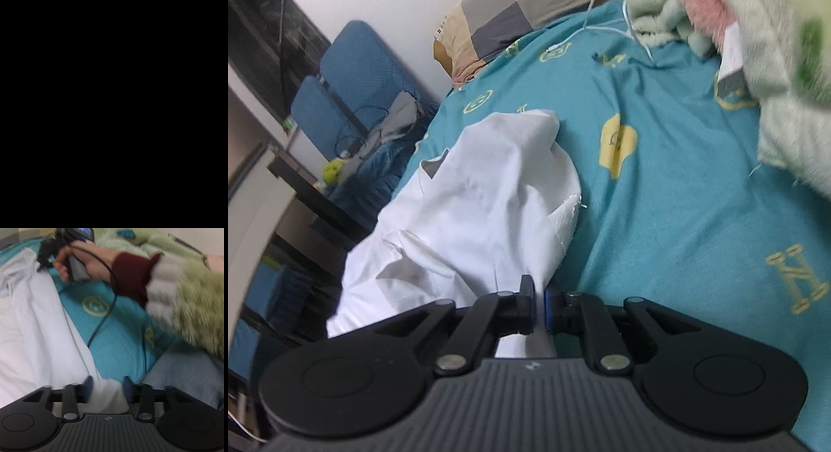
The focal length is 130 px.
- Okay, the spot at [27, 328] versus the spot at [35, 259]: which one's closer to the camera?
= spot at [27, 328]
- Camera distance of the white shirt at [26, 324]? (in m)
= 0.201
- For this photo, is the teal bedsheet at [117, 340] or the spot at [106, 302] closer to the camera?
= teal bedsheet at [117, 340]
